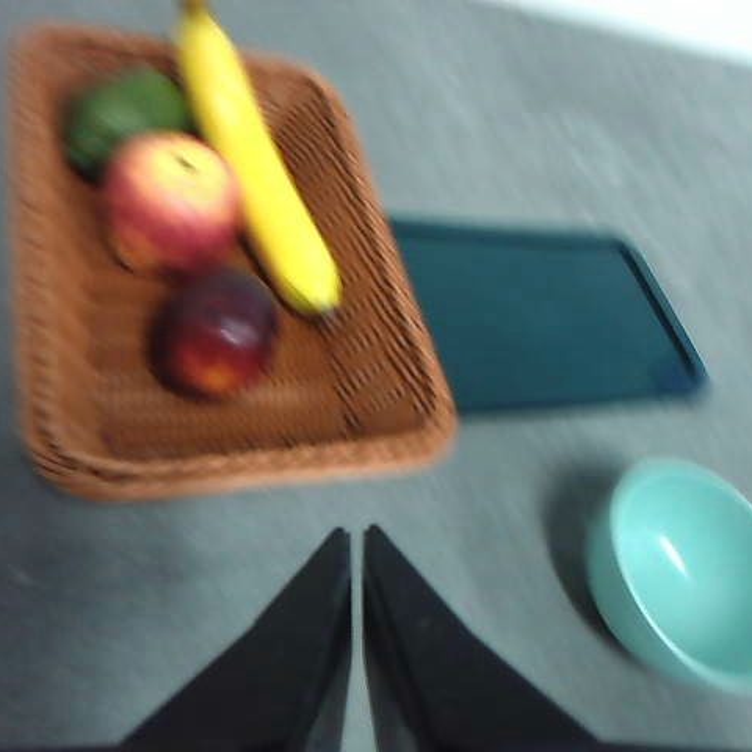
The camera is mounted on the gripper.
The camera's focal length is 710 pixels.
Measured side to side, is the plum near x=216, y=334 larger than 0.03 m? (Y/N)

Y

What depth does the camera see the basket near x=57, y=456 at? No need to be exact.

0.27 m

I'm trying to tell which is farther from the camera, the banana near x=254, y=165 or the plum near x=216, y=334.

the banana

